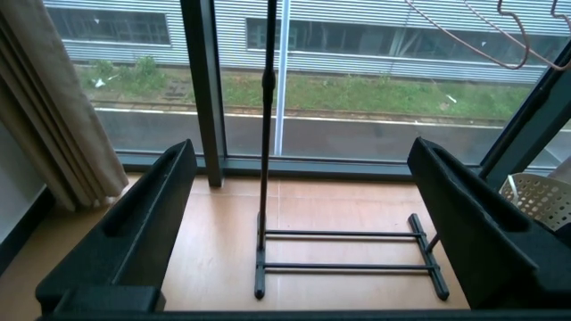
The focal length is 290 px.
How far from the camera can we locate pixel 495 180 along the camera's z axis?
148.7 centimetres
